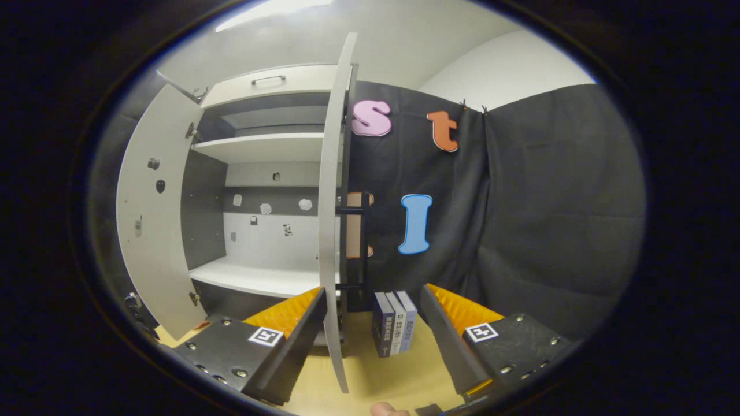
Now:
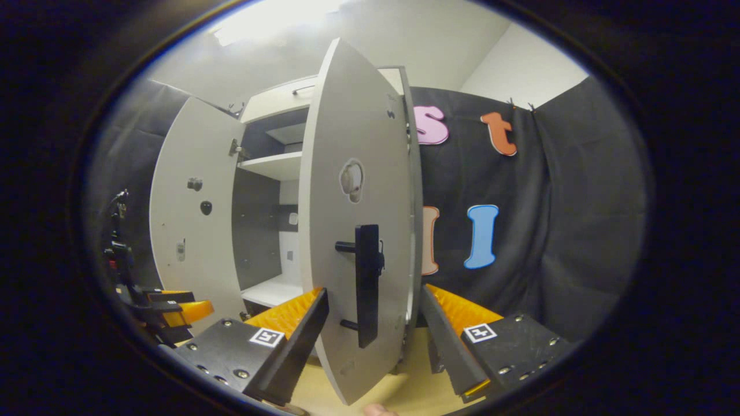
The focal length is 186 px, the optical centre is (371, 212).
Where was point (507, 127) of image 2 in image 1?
[453, 125]
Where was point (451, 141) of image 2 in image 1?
[392, 134]
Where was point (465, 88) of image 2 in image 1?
[422, 88]
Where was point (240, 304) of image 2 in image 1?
[188, 283]
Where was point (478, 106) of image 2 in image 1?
[428, 104]
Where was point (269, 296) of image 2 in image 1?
[216, 276]
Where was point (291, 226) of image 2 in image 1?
[235, 208]
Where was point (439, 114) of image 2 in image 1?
[386, 109]
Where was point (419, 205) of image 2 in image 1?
[344, 191]
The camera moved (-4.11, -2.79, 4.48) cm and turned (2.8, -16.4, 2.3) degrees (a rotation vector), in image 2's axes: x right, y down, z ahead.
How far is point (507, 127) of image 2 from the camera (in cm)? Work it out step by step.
Same point in image 1: (453, 125)
Lens distortion: too large to triangulate
Depth ≈ 60.5 cm
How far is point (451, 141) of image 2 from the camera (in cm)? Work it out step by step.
Same point in image 1: (392, 134)
Lens distortion: too large to triangulate
Depth ≈ 67.2 cm
